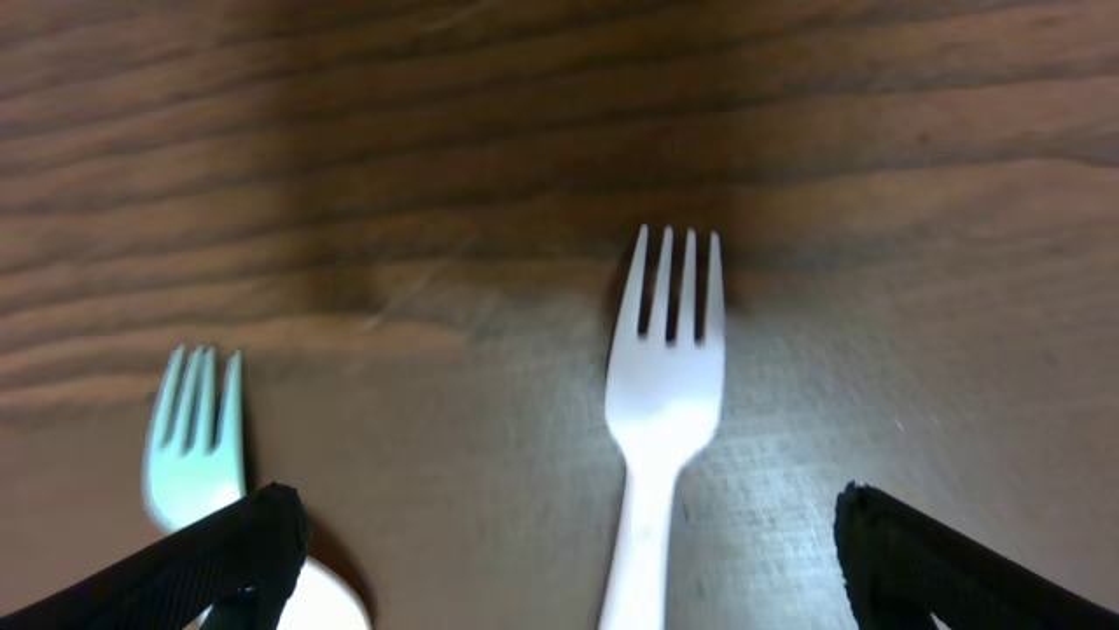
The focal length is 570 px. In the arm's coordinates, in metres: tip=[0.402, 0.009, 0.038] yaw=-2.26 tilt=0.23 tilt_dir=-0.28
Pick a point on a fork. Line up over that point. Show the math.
Fork: at (661, 373)
Spot straight below the gripper: (577, 408)
Error right in the image: about 0.018 m
Error up in the image: about 0.014 m
Image right, in the arm's axes = (cos(yaw), sin(yaw)) = (cos(-2.26), sin(-2.26)) = (-0.636, -0.772)
Image up, in the arm's axes = (-sin(yaw), cos(yaw)) = (0.772, -0.636)
Move = error right * image right + error up * image up = 0.018 * (-0.636, -0.772) + 0.014 * (0.772, -0.636) = (-0.001, -0.023) m
New position = tip + move = (0.402, 0.009) + (-0.001, -0.023) = (0.401, -0.014) m
Length of the move = sqrt((-0.001)^2 + (-0.023)^2) = 0.023 m
Lined up to begin with (within 0.02 m)? 0.023 >= 0.02, so no
